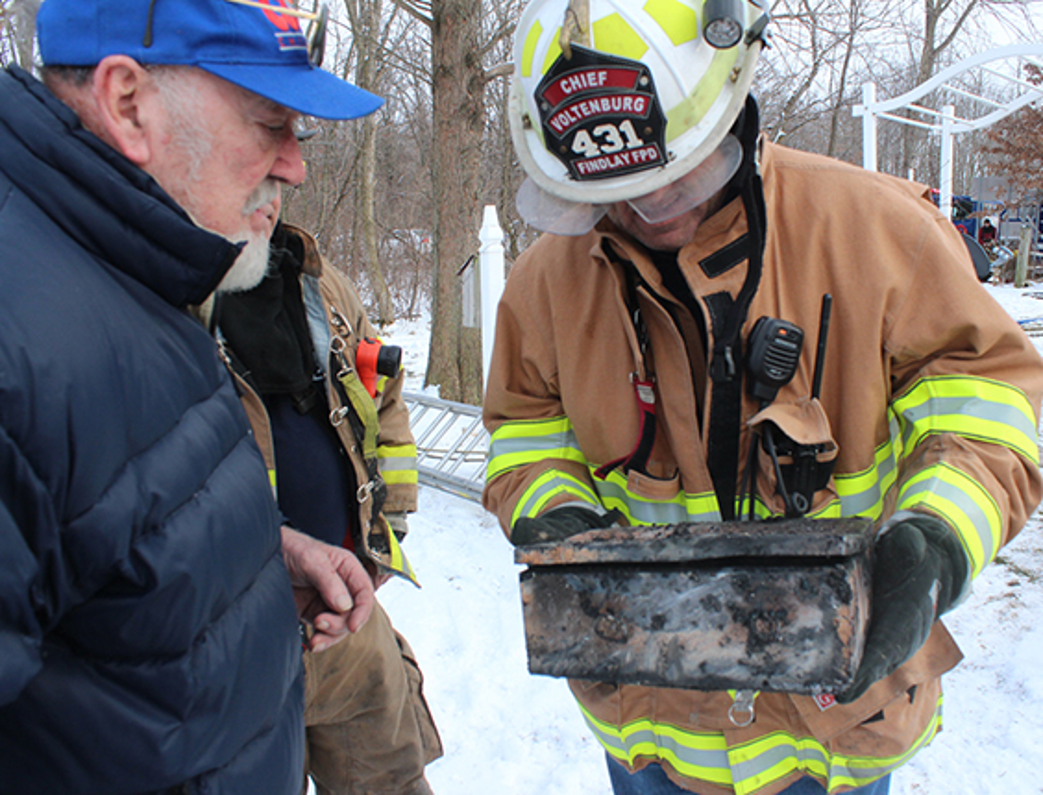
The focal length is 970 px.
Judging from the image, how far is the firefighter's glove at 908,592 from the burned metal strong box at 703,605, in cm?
17.5 cm

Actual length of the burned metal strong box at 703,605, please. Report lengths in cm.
29.9 cm

